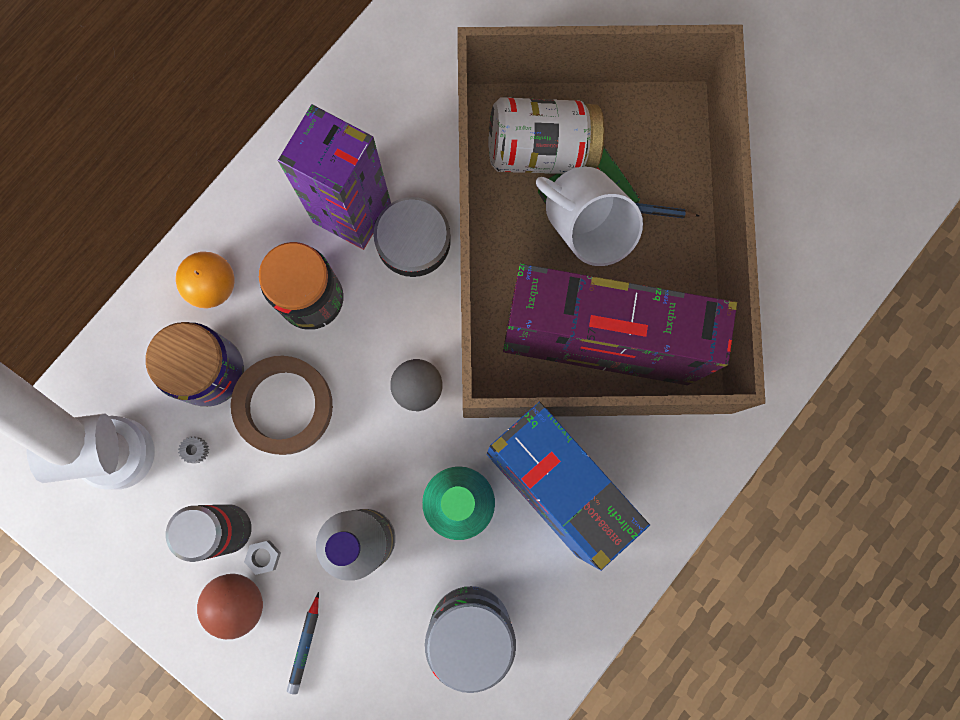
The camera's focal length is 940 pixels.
please estimate depth for the surface at (319, 221)
Use centimetres. Roughly is fine.
Approximately 104 cm.
Which object, the gear at (187, 450) or the box at (567, 488), has more distance to the camera?
The gear.
If I'm looking through this camera, how far away is the surface at (234, 407), in centimetres? Roughly is fine.
Approximately 102 cm.
depth from camera for the surface at (581, 221)
Use centimetres. Roughly is fine.
Approximately 103 cm.
